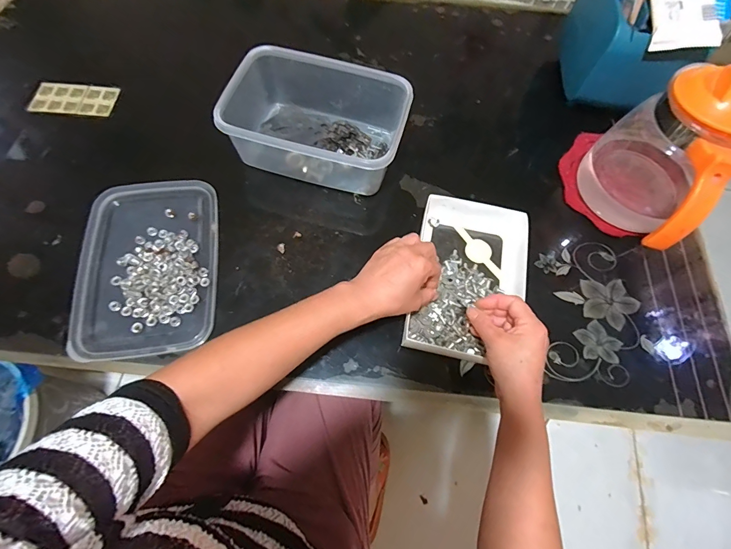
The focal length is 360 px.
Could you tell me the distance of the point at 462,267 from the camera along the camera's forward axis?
0.490 meters

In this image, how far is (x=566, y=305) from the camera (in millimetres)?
486

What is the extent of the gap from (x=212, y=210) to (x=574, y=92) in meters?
0.581

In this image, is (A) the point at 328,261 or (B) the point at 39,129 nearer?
(A) the point at 328,261

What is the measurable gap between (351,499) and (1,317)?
0.471m

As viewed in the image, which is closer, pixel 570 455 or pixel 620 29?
pixel 620 29

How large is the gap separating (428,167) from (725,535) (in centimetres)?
102.5

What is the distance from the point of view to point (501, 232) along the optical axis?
20.20 inches

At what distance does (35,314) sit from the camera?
44.0 centimetres

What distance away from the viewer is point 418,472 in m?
0.793

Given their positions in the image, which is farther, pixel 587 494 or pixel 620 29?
pixel 587 494

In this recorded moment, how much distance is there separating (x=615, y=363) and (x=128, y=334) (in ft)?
1.960

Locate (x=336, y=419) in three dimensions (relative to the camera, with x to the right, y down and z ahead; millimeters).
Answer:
(-37, 184, 461)

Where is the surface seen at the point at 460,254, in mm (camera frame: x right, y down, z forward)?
(132, -28, 504)

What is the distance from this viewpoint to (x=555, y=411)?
16.82 inches

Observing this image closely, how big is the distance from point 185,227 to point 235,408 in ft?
0.901

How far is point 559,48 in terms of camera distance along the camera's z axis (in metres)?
0.629

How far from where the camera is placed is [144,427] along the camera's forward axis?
26.4cm

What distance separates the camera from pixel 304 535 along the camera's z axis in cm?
40.1

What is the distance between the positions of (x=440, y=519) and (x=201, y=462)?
540mm

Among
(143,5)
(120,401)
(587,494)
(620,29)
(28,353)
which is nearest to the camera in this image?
(120,401)

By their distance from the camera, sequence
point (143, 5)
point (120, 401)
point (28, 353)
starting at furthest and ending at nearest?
point (143, 5) → point (28, 353) → point (120, 401)

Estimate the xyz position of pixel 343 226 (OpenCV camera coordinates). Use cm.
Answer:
(-3.2, -6.8, 51.7)
